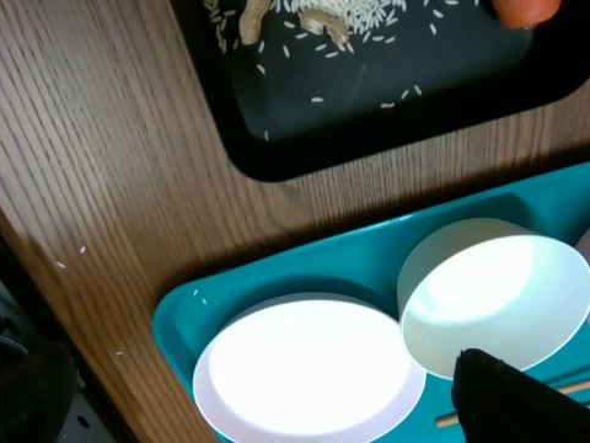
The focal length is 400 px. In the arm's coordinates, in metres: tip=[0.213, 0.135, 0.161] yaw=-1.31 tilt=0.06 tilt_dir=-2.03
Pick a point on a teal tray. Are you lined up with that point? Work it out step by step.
Teal tray: at (554, 202)
Spot straight below the gripper: (253, 158)
Gap right in the image ≈ 0.204 m
Gap up in the image ≈ -0.038 m
Image right, in the arm's axes = (cos(yaw), sin(yaw)) = (cos(-1.31), sin(-1.31)) = (0.258, -0.966)
Image up, in the arm's axes = (-sin(yaw), cos(yaw)) = (0.966, 0.258)
Move = gap right × image right + gap up × image up = 0.204 × (0.258, -0.966) + (-0.038) × (0.966, 0.258) = (0.016, -0.207) m
New position = tip + move = (0.213, 0.135) + (0.016, -0.207) = (0.229, -0.072) m
Distance to move = √(0.016² + (-0.207)²) = 0.208 m
Lined up (within 0.02 m)? 0.208 ≥ 0.02, so no
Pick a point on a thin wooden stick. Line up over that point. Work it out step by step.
Thin wooden stick: at (445, 420)
Spot straight below the gripper: (253, 158)
Gap right in the image ≈ 0.180 m
Gap up in the image ≈ -0.264 m
Image right, in the arm's axes = (cos(yaw), sin(yaw)) = (cos(-1.31), sin(-1.31)) = (0.258, -0.966)
Image up, in the arm's axes = (-sin(yaw), cos(yaw)) = (0.966, 0.258)
Move = gap right × image right + gap up × image up = 0.180 × (0.258, -0.966) + (-0.264) × (0.966, 0.258) = (-0.209, -0.242) m
New position = tip + move = (0.213, 0.135) + (-0.209, -0.242) = (0.004, -0.107) m
Distance to move = √((-0.209)² + (-0.242)²) = 0.320 m
Lined up before the move (within 0.02 m)? 0.320 ≥ 0.02, so no
